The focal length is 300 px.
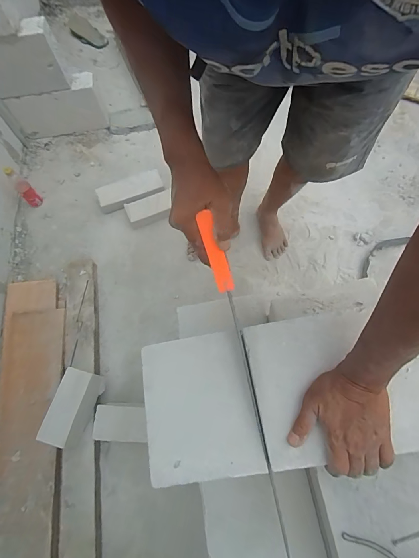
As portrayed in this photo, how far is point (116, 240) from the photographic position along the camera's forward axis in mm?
1223

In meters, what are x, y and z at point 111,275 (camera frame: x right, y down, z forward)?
(-0.386, -0.013, 1.190)

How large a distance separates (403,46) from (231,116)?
478 mm

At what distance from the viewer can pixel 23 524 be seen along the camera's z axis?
88.1 centimetres

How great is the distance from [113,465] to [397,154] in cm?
171.4

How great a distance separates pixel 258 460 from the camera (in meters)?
0.41

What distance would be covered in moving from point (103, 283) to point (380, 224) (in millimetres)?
1153

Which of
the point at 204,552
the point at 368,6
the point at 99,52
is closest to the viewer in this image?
the point at 368,6

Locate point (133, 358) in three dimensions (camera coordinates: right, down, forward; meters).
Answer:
(-0.264, 0.280, 1.059)

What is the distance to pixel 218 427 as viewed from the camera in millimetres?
441

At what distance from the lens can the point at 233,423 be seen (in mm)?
439

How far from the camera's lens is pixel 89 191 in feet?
4.37

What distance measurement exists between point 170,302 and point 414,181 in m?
1.18

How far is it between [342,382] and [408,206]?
1226 millimetres

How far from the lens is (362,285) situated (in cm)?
115.1

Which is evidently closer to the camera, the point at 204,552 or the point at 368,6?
the point at 368,6

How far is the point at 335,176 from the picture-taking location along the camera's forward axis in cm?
78.5

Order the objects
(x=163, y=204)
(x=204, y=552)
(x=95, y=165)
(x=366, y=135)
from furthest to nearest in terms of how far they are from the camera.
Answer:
1. (x=95, y=165)
2. (x=163, y=204)
3. (x=204, y=552)
4. (x=366, y=135)

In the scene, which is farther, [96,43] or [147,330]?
[96,43]

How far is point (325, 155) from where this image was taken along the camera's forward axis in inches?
27.02

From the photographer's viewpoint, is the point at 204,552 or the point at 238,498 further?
the point at 204,552

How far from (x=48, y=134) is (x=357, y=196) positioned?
144.7 cm

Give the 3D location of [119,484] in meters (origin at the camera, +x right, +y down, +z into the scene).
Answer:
(-0.280, 0.639, 0.943)
